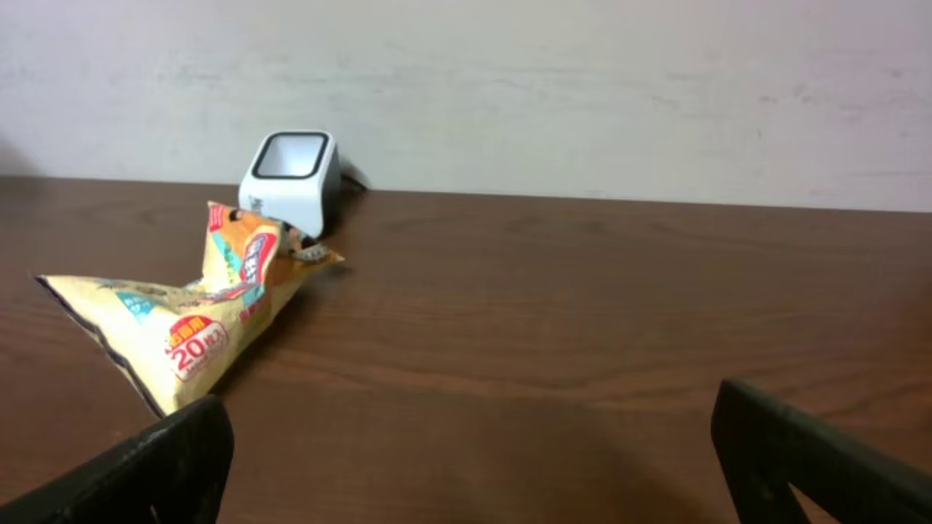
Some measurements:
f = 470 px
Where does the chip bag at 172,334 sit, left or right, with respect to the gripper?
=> left
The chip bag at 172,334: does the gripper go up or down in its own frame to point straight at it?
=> down
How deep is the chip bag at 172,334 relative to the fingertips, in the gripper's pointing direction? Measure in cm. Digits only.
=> 17.4
